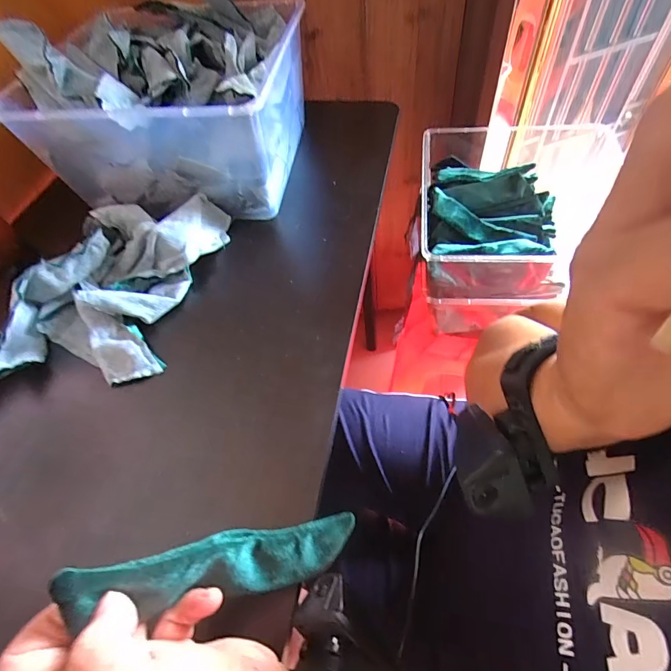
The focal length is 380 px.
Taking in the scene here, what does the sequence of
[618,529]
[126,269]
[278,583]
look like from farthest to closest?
1. [126,269]
2. [278,583]
3. [618,529]

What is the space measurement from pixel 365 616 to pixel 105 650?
36.4cm

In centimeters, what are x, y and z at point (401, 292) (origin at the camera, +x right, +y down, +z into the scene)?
(22.7, -14.1, 126.3)

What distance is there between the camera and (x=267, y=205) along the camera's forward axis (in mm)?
490

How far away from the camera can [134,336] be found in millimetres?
392

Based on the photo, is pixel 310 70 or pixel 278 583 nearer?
pixel 278 583

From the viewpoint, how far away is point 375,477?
0.461 metres

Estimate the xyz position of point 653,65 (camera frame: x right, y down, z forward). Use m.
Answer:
(0.626, -0.528, 0.723)

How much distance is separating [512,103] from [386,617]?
2219 millimetres

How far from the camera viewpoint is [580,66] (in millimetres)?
668

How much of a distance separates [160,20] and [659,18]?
0.814 metres

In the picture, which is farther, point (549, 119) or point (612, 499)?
point (549, 119)

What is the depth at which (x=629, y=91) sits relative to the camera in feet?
2.476

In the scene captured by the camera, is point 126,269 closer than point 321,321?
Yes

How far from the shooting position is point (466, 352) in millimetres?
688

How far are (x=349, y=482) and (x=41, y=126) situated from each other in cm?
51.8

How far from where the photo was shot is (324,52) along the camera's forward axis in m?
0.726

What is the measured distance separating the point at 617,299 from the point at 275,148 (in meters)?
0.461

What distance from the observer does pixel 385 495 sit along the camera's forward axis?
1.513 feet

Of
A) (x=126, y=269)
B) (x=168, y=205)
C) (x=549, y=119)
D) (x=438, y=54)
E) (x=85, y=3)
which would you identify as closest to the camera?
(x=126, y=269)

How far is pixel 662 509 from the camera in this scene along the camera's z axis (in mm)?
158

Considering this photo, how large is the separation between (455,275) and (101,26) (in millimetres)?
530

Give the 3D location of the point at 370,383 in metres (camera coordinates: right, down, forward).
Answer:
(0.112, 0.150, 1.143)
